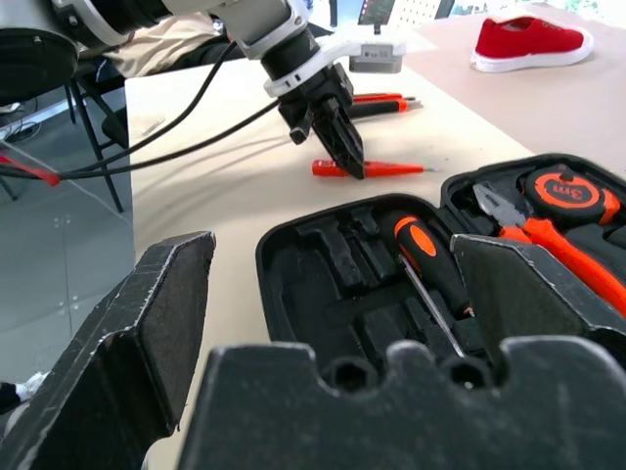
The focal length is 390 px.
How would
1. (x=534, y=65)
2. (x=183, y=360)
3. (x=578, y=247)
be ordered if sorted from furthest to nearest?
(x=534, y=65)
(x=578, y=247)
(x=183, y=360)

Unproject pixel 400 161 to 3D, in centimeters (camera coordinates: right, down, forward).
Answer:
(9.2, -7.2, 38.8)

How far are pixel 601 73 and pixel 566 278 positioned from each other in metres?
0.604

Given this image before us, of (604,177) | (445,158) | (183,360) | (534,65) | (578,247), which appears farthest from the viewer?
(534,65)

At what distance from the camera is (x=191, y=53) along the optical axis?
3.347ft

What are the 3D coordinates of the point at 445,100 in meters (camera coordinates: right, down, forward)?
(0.172, -0.167, 0.487)

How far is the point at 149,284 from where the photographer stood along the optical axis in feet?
0.212

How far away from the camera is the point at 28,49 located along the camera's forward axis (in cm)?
25.1

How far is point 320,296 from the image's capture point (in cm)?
26.4

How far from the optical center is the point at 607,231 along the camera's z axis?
27.2 centimetres

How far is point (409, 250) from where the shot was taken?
271 millimetres

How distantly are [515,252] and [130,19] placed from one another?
0.288 meters

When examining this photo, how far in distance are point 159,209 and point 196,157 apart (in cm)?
8.5

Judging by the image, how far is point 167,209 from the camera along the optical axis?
0.359 meters

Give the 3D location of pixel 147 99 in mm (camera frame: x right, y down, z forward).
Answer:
(-227, -189, 545)

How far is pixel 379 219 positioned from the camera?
300mm

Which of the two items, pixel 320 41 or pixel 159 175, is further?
pixel 159 175

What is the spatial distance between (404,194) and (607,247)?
13.8 cm

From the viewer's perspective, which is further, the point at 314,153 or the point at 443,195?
the point at 314,153

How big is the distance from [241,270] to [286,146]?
0.177 metres

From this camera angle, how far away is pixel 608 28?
0.631 m

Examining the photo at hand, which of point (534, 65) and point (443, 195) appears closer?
point (443, 195)

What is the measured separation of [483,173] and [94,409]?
0.323m
